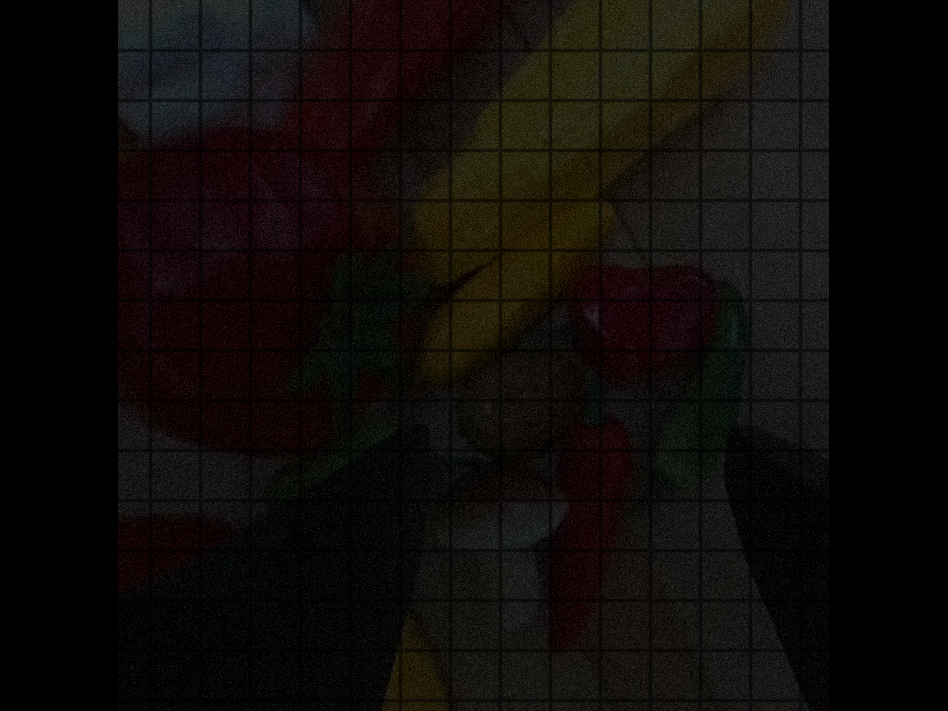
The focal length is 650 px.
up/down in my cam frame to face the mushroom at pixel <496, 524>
down
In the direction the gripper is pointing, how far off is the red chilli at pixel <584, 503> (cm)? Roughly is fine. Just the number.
3
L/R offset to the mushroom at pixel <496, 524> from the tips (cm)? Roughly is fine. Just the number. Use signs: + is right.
-2
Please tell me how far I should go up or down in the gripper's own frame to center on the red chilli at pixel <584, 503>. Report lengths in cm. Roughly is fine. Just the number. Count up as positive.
-3
